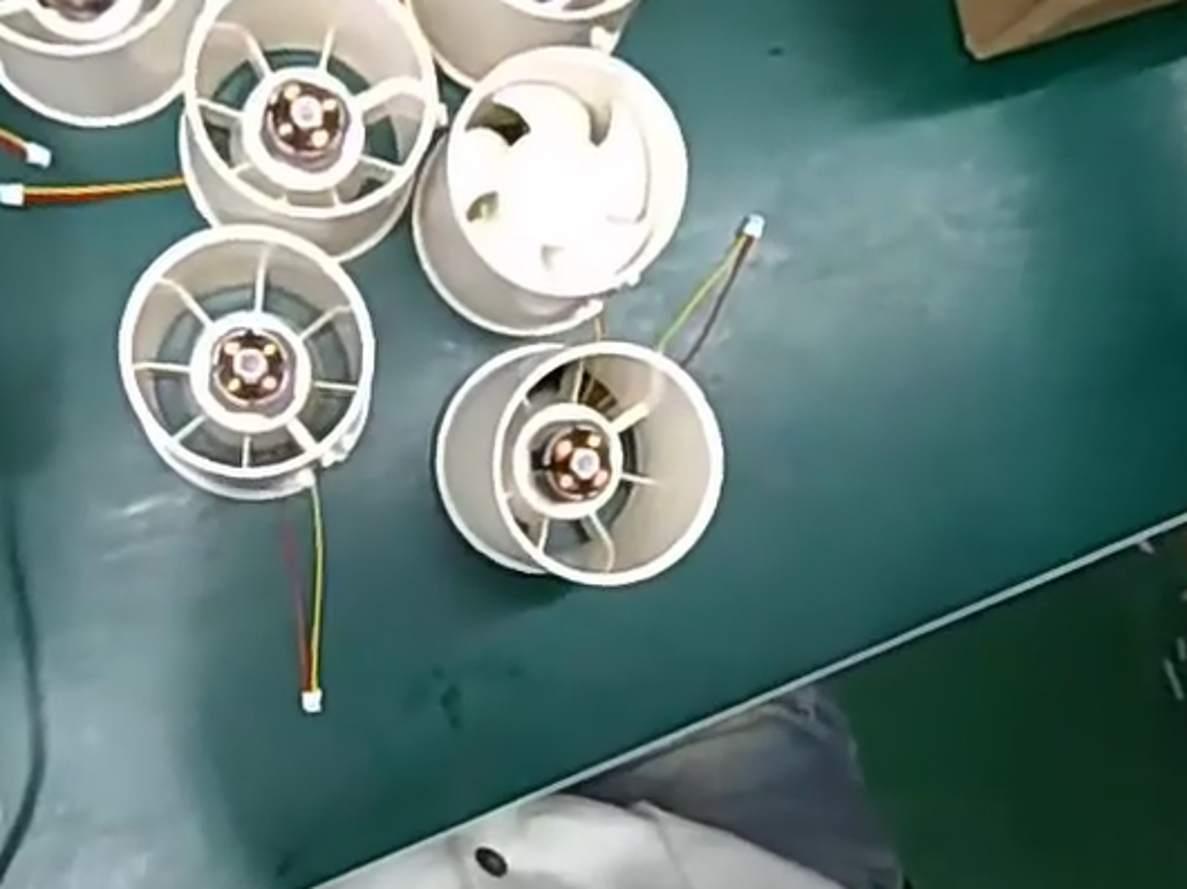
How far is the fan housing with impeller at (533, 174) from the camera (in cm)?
33.0
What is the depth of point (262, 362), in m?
0.306
